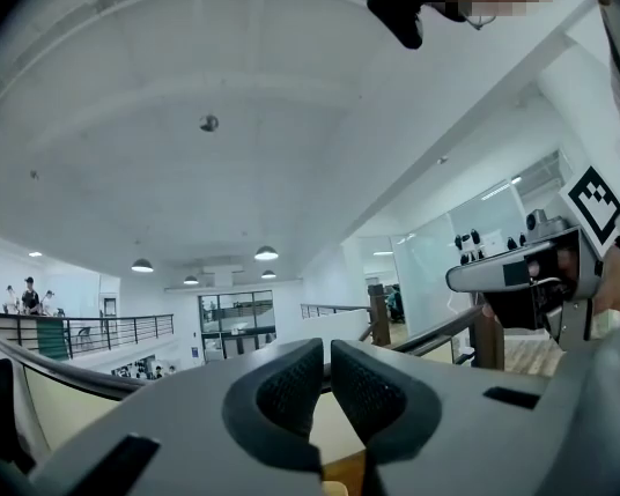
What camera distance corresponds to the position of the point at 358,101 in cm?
188.1

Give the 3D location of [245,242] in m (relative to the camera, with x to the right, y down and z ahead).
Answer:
(-1.899, -0.176, 5.062)

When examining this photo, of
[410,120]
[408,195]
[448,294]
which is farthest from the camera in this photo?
[408,195]

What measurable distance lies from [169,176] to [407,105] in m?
3.609

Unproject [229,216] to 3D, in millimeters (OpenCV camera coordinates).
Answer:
(-1924, -750, 4009)

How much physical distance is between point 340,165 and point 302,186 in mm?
1176

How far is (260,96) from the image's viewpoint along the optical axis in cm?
173.8

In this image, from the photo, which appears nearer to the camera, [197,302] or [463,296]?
[463,296]

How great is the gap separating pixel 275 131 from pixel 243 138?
48.8 cm

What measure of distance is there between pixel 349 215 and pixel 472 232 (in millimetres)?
2140

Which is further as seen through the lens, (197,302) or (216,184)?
(197,302)

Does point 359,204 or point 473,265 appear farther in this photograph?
point 359,204

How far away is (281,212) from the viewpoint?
13.854 ft

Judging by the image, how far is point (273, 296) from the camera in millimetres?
6077

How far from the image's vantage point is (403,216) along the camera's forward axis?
147.10 inches

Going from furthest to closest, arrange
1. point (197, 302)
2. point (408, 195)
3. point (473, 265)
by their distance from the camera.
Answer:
1. point (197, 302)
2. point (408, 195)
3. point (473, 265)

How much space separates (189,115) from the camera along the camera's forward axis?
1724 millimetres

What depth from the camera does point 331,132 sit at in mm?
2390

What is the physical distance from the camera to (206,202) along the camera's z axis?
344.0cm

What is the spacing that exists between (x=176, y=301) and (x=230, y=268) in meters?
2.450

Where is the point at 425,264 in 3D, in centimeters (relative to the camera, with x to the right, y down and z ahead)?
(246.2, 33.9, 329.1)

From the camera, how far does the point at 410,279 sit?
353.7 centimetres

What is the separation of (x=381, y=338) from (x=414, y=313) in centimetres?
195.7
